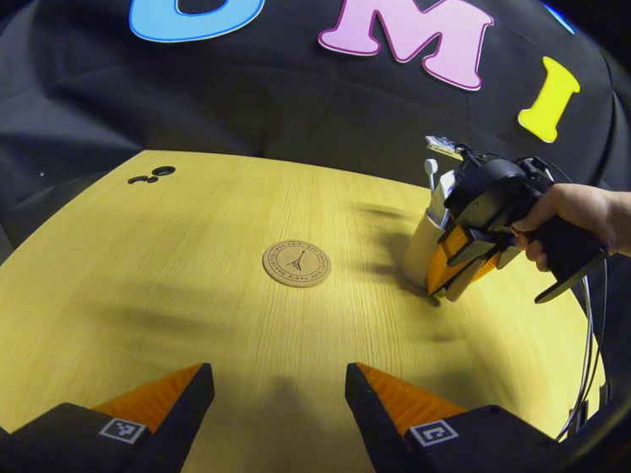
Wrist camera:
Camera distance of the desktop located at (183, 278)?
about 11 inches
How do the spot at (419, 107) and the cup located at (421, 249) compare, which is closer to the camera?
the cup located at (421, 249)
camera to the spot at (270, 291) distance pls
about 12 inches
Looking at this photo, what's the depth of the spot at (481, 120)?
about 19 inches
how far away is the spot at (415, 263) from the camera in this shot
about 14 inches
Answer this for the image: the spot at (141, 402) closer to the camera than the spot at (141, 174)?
yes
